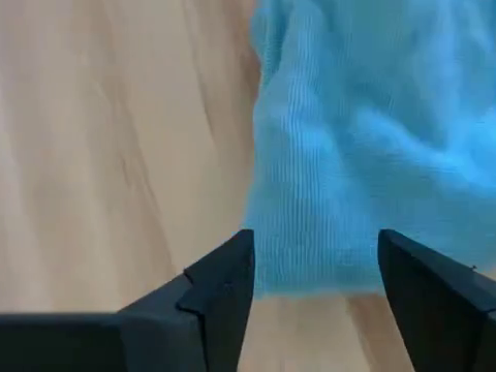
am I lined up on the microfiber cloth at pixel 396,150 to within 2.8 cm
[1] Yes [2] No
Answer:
2
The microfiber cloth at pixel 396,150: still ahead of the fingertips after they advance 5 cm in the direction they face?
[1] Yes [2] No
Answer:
2
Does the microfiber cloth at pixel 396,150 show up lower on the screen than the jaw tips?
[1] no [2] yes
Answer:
1
